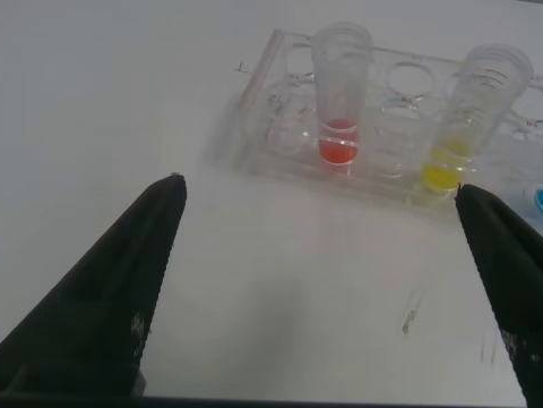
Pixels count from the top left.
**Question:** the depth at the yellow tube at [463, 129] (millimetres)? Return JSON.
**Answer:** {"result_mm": 201}

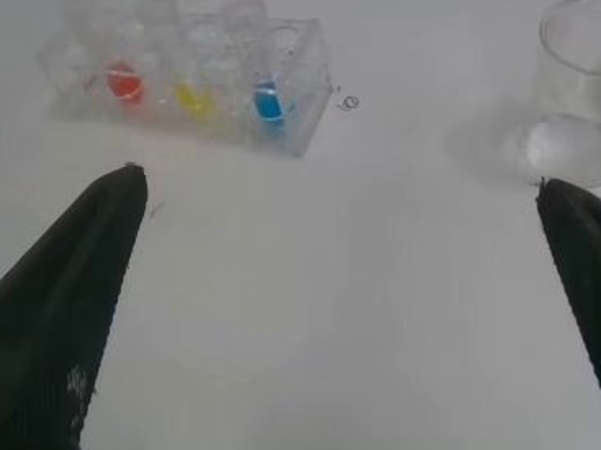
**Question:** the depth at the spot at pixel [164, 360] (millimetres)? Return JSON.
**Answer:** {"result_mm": 356}

